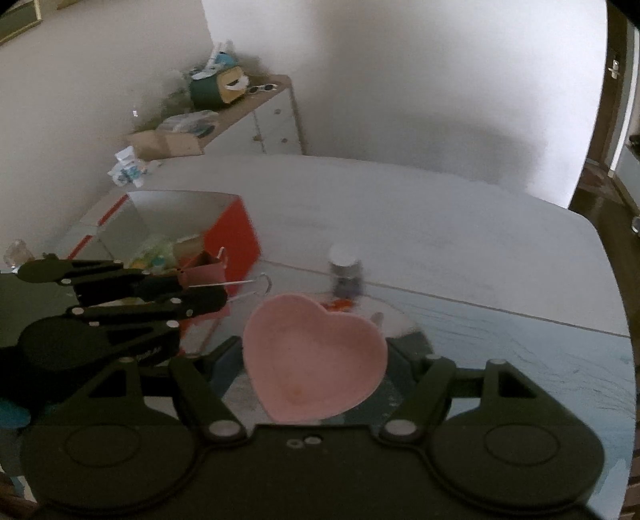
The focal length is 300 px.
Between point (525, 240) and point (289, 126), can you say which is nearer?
point (525, 240)

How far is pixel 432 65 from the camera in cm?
82.6

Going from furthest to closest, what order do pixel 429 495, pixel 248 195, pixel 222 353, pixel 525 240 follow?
1. pixel 248 195
2. pixel 525 240
3. pixel 222 353
4. pixel 429 495

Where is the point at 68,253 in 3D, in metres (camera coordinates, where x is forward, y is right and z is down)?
(0.570, -0.639, -0.051)

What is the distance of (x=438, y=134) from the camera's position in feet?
3.39

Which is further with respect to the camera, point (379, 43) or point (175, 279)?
point (379, 43)

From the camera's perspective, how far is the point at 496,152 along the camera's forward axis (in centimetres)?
97.2

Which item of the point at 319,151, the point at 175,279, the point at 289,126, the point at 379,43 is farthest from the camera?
the point at 319,151

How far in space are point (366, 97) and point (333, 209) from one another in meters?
0.82

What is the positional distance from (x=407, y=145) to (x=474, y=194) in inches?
30.32

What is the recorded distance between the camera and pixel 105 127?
27.70 inches

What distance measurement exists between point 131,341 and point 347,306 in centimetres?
27.1

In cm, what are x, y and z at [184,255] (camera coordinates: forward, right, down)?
(42.9, -20.4, -2.8)

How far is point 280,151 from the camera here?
3.745ft

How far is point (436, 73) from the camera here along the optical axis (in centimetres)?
84.4

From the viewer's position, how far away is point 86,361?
0.09 m

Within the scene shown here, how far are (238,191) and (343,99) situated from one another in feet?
2.56

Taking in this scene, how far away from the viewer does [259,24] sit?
0.89 m

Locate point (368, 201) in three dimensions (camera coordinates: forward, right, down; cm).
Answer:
(49.5, 8.9, -12.4)

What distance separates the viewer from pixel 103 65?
0.59 m

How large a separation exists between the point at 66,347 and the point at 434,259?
411 mm

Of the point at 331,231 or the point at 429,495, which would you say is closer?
the point at 429,495

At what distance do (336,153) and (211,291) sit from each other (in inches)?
48.94
